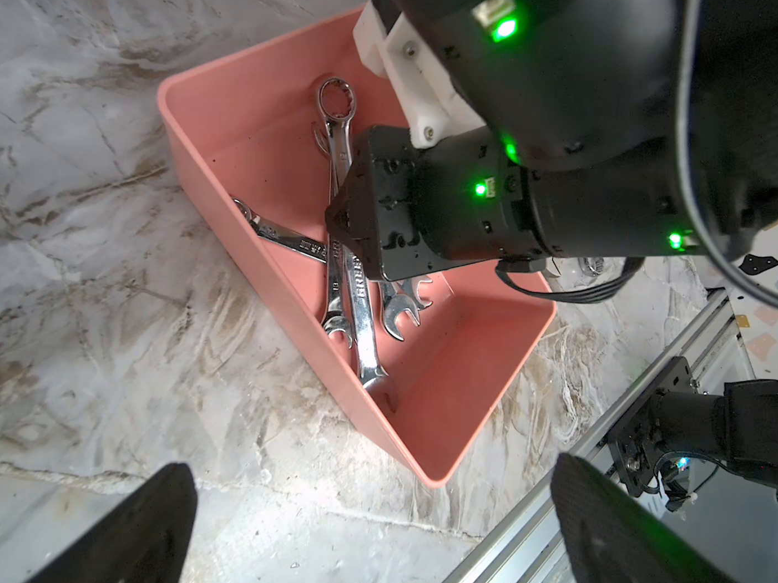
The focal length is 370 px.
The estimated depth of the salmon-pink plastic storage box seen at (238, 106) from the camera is 0.215 meters.
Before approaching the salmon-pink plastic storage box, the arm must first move 0.079 meters to the left and 0.068 meters up.
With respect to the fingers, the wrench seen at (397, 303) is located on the right.
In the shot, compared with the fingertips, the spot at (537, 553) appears lower.
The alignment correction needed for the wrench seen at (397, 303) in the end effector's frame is 0.017 meters to the right and 0.066 meters down.
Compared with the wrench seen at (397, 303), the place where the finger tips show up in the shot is lower.
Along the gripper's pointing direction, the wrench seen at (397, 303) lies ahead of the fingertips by 0.183 meters.
